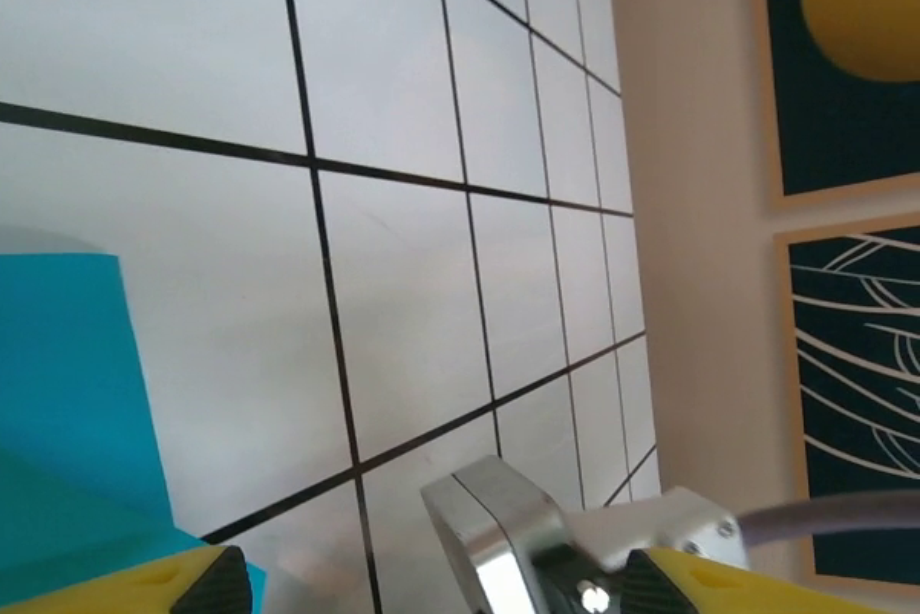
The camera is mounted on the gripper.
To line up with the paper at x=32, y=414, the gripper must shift left.
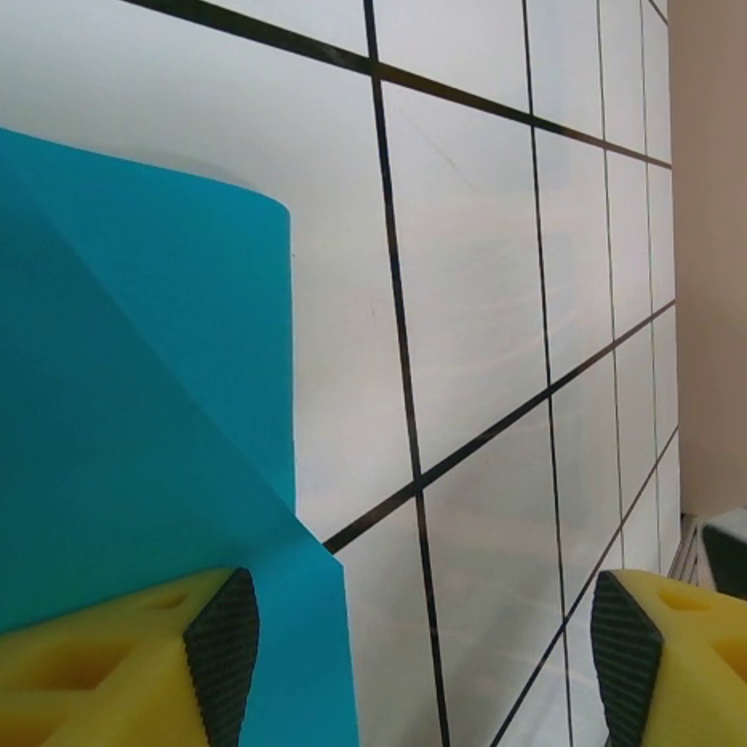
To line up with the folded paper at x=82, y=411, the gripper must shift left.
